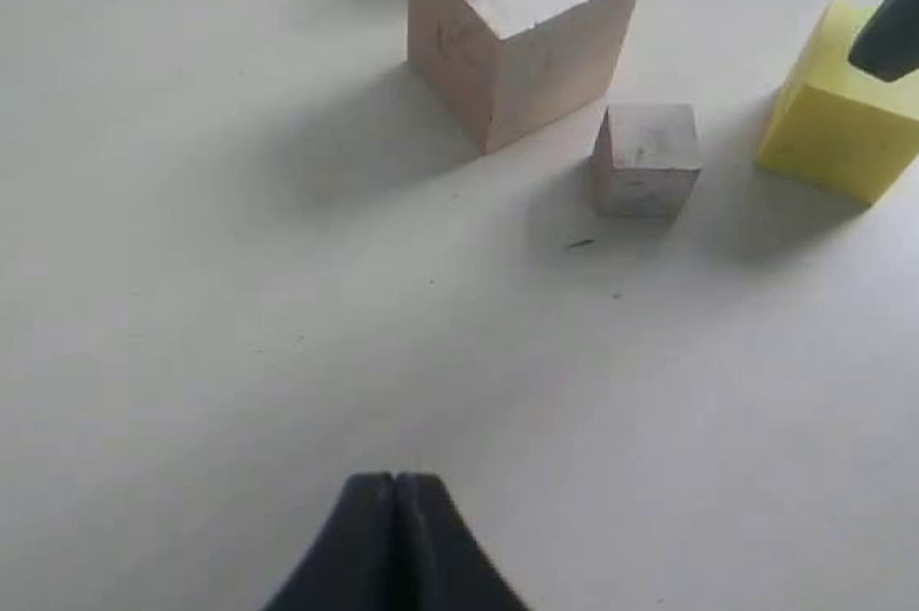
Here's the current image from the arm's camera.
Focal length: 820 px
### Suppose the small greyish cube located at x=647, y=157 was accidentally set down in the yellow cube located at x=847, y=102's spot. To return it, should it go right or left in this view?
left

### Suppose a hand passes sideways just in front of the lens, blocking the yellow cube located at x=847, y=102 later than the large pale wooden cube located at x=522, y=39. From which side, left or right, did it enter?
left

